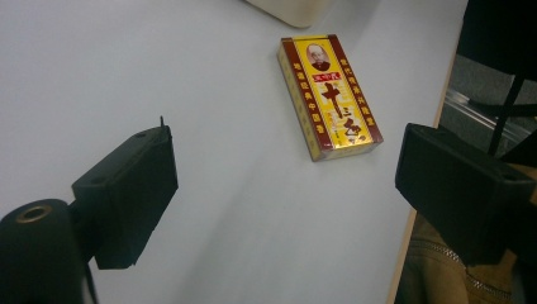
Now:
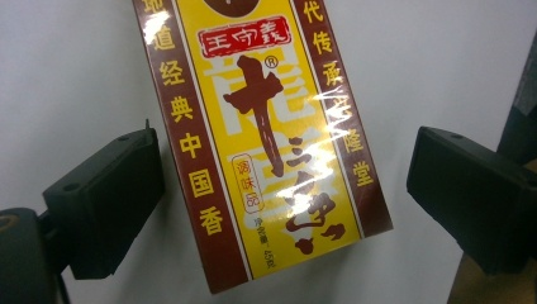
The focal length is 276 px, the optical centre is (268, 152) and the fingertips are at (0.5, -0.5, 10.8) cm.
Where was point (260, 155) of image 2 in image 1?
[334, 111]
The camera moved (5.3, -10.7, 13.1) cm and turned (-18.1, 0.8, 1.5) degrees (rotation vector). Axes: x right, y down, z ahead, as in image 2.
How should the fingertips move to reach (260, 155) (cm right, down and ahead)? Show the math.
Match in image 1: (334, 111)
Lens distortion: small
Corrected for the turn = (334, 111) rotated by (18.1, -0.8, -1.5) degrees = (334, 12)
Parallax in y = 12 - 155 = -143 px
Pixels from centre = 12 - 152 = -140 px
Depth = (focal length * move down - pixels from centre * move ahead) / parallax = (276 * (-10.7) - (-140) * 13.1) / (-143) = (-2953.2 - (-1834)) / (-143) = -1119.2 / (-143) = 7.8 cm
Right of the camera = (x - centre x) * depth / focal length = (260 - 268) * 7.8 / 276 = -0.2 cm
Down from the camera = (y - centre y) * depth / focal length = (155 - 152) * 7.8 / 276 = 0.1 cm
From the fingertips = (right, down, depth) - fingertips = (-0.2, 0.1, 7.8) - (0.5, -0.5, 10.8) = (-0.7, 0.6, -3.0) cm
Is that point where the fingertips would close? maybe
